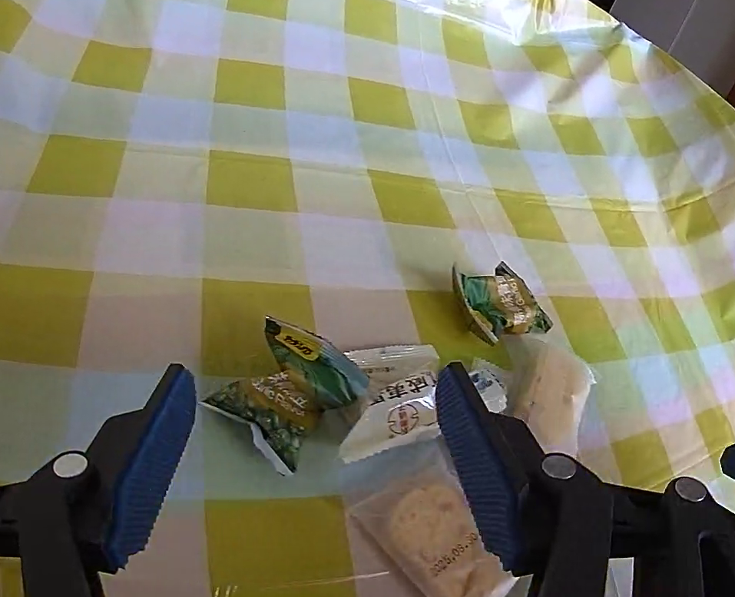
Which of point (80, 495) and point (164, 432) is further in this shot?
point (164, 432)

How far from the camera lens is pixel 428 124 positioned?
0.40 meters

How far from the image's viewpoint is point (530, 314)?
26.7cm

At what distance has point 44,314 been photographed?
0.19 m

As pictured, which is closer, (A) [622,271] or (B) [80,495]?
(B) [80,495]

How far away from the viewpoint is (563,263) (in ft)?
1.15

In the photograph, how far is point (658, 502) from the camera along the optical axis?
0.243 feet

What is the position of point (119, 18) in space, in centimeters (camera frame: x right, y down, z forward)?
(-20.4, -23.2, 30.4)

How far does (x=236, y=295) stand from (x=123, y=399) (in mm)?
79

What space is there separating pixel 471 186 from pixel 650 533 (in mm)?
333

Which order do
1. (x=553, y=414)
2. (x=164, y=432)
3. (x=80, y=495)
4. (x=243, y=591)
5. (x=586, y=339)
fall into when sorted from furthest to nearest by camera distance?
(x=586, y=339), (x=553, y=414), (x=243, y=591), (x=164, y=432), (x=80, y=495)

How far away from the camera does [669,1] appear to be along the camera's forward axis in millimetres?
1510

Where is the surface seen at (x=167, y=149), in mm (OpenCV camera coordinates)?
(-130, -97, 280)

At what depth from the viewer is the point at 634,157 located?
0.46m

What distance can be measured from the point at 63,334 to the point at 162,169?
130mm

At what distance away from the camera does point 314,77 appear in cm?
37.1

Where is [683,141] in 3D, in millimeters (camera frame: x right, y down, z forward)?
(383, -173, 450)

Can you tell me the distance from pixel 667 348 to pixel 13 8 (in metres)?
0.59

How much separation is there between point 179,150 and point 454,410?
258 mm

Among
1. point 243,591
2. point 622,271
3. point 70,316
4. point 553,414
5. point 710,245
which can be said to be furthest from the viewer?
point 710,245

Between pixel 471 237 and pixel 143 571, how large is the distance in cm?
28.4

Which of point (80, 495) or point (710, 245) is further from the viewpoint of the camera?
point (710, 245)

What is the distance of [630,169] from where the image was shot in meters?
0.45
